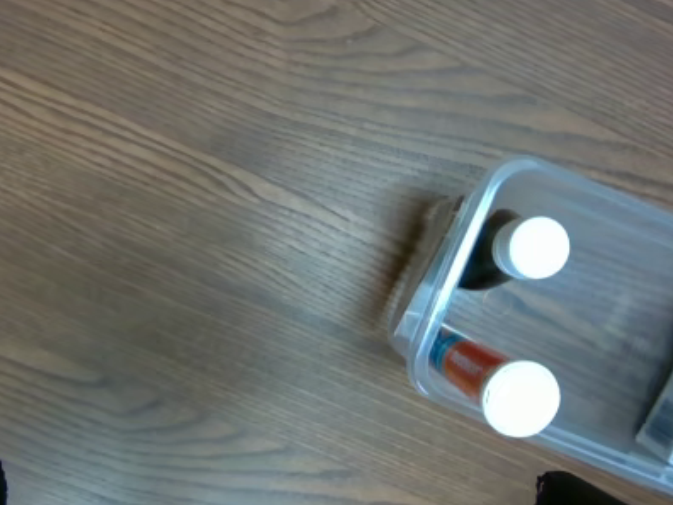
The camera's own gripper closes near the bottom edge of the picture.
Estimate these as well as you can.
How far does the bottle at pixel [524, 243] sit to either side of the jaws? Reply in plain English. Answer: I'd say 12.1 centimeters to the right.
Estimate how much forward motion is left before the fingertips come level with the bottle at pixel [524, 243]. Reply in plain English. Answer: About 17.2 centimeters.
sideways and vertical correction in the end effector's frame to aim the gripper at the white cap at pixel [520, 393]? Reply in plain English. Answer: Shift 11.1 centimeters to the right and 7.1 centimeters down.
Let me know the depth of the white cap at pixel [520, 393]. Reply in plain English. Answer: That's 23.9 centimeters.
